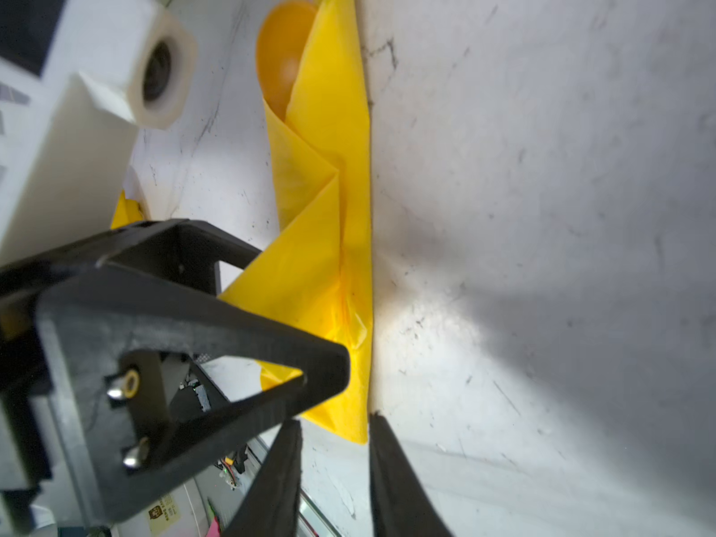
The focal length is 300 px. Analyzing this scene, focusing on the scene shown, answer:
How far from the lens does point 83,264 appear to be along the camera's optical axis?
81 millimetres

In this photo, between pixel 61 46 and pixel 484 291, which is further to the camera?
pixel 484 291

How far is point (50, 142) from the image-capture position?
7.3cm

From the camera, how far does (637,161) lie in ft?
0.248

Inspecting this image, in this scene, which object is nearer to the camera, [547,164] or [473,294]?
[547,164]

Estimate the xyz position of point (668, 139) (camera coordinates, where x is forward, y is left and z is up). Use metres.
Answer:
(0.072, -0.068, 0.027)

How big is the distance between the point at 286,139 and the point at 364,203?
43mm

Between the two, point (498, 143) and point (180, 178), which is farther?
point (180, 178)

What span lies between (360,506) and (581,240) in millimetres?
191

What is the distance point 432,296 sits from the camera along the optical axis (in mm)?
122

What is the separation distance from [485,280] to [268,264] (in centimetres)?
7.7

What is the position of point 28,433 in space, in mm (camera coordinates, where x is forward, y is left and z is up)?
(69, 82, -39)

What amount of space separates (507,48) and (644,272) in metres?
0.065

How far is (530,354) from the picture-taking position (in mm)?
103

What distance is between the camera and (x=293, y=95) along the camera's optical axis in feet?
0.396

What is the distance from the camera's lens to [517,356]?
10.6 cm

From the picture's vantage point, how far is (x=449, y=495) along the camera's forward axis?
139 millimetres

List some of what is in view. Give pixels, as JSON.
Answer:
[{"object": "spoon", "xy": [279, 50]}]
